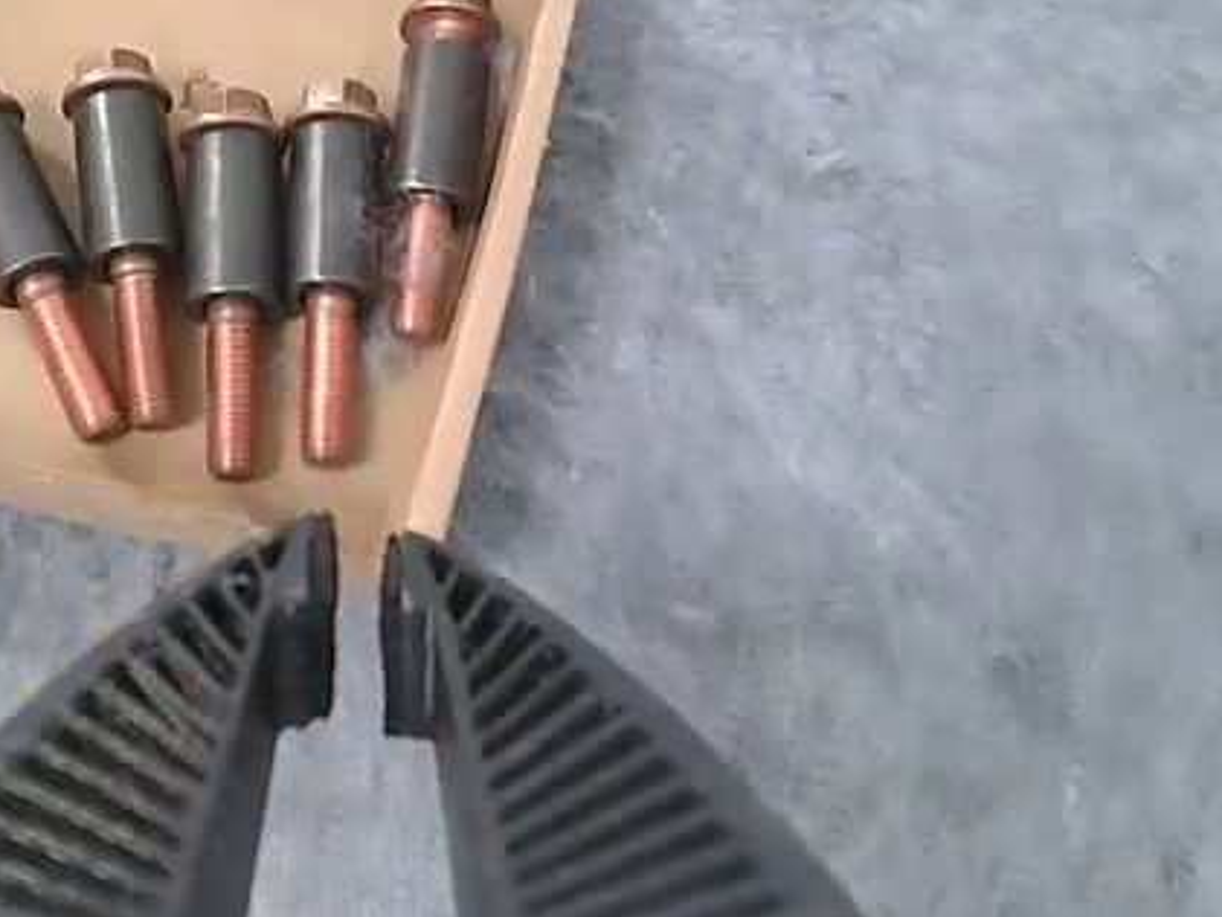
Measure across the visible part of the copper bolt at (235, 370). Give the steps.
True size ≈ 3.7 cm
Edges: (235, 297), (235, 480)
Size in the image = 480 - 297 = 183 px
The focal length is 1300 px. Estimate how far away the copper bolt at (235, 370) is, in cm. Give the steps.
Distance from the camera = focal length × true size / size in the image = 1300 × 3.7 / 183 = 26.3 cm
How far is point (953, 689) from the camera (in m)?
0.274
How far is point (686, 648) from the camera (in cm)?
27.2
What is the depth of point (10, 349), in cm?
27.5
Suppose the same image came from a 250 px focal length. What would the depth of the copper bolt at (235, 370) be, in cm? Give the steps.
Distance from the camera = focal length × true size / size in the image = 250 × 3.7 / 183 = 5.1 cm
